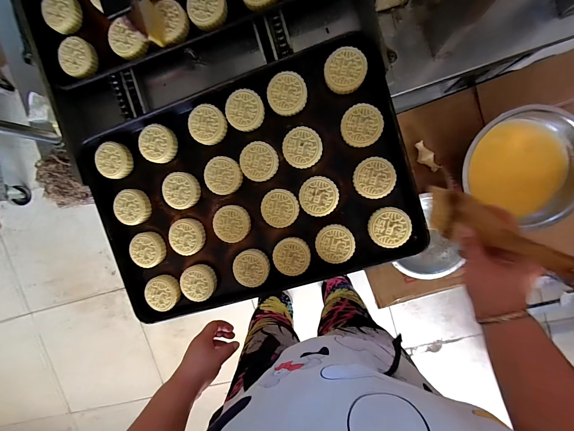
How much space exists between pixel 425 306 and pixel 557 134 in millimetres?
922

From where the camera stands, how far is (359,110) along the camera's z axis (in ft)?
1.555

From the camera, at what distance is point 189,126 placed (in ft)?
1.712

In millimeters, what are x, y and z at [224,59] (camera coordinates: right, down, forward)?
(-128, -320, 566)

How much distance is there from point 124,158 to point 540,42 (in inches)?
31.54

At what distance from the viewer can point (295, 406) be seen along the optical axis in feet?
0.828

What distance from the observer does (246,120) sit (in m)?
0.507

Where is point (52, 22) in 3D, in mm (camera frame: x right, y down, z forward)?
(-458, -377, 537)

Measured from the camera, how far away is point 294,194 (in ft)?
1.713

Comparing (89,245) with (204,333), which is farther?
(89,245)

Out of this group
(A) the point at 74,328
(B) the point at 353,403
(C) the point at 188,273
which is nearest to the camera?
(B) the point at 353,403

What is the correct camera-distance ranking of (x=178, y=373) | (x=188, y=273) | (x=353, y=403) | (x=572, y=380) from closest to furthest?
(x=353, y=403) → (x=572, y=380) → (x=178, y=373) → (x=188, y=273)

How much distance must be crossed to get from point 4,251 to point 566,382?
6.907 ft

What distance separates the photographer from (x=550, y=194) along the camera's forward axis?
546mm

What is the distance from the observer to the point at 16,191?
131.7cm

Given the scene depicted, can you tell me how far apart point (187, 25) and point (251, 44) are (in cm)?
12.0

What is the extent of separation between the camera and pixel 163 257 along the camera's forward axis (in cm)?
57.2

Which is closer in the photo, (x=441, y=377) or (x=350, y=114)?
(x=350, y=114)

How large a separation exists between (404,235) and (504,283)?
0.556ft

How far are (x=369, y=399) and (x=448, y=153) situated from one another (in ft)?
1.851

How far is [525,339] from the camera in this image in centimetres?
33.3

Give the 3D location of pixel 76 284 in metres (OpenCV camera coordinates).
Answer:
(-1.176, 0.386, 1.534)

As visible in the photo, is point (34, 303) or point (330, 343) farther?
point (34, 303)
